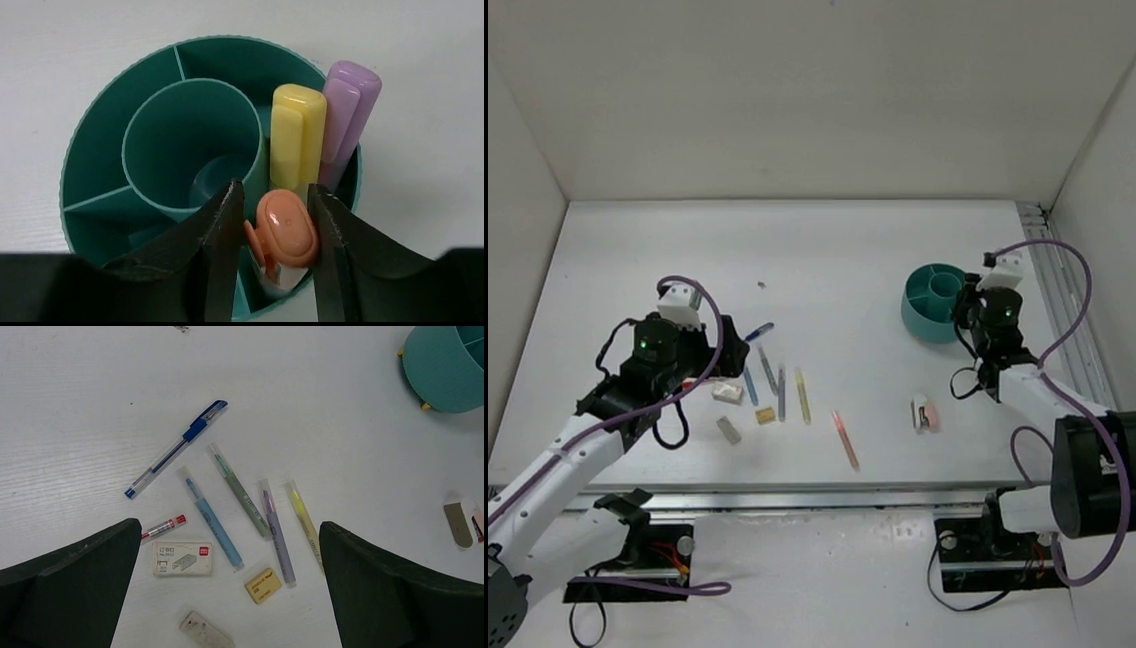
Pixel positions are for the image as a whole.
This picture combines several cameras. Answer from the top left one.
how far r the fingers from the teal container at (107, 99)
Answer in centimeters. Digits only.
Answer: 11.8
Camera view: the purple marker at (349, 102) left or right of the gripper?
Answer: right
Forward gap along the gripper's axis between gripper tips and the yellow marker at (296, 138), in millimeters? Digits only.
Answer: 18
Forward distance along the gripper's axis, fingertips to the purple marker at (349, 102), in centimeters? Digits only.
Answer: 2.7
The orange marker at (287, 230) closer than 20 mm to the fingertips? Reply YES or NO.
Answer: NO.
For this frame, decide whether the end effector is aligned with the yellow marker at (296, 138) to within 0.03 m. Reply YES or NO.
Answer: YES.
